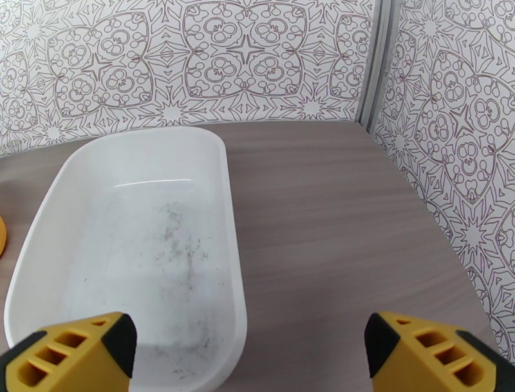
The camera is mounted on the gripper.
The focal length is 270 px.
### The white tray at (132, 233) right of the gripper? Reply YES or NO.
NO

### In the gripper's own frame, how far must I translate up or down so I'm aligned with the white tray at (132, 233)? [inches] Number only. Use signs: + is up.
-2.0

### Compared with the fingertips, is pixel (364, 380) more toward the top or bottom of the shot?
bottom

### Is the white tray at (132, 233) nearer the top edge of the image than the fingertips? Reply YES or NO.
YES

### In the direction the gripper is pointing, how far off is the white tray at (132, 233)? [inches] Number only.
5.4

